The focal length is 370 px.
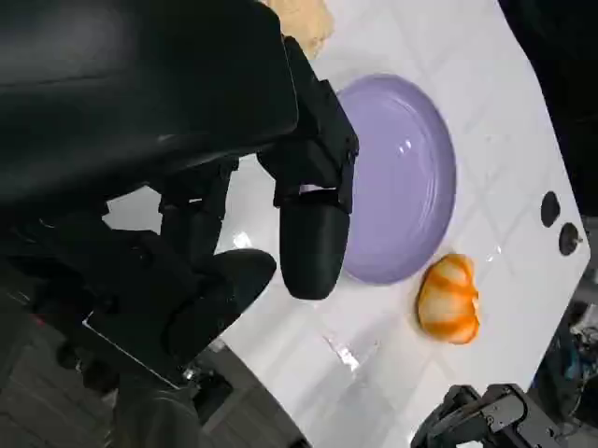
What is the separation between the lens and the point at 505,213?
498mm

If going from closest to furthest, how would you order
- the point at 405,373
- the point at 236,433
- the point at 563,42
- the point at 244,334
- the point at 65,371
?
the point at 244,334 → the point at 405,373 → the point at 563,42 → the point at 65,371 → the point at 236,433

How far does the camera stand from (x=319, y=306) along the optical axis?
33.9cm

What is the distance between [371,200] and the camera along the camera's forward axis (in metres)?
0.356

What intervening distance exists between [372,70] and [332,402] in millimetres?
326

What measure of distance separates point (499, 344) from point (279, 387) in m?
0.354

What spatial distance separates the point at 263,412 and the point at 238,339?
0.879 m

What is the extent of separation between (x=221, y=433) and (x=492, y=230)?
0.894 m

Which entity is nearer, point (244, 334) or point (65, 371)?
point (244, 334)

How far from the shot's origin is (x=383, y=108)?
1.151 ft

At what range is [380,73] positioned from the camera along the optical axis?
0.358 meters

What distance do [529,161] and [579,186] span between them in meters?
0.415

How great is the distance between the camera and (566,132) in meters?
0.766

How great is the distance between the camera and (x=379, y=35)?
35.3 cm

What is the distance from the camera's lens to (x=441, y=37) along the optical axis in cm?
40.2

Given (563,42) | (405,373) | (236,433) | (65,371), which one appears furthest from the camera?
(236,433)

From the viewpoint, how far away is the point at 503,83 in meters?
0.472

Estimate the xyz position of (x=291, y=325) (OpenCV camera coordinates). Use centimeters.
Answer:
(-1.1, 8.8, 32.5)

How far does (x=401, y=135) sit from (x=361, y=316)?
18.7 centimetres

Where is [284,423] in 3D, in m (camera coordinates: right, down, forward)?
(-0.058, 0.594, 1.092)

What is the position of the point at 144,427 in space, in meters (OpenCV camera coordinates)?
(-0.181, 0.230, 0.413)

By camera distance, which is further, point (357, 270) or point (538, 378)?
point (538, 378)

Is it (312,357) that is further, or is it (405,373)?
(405,373)
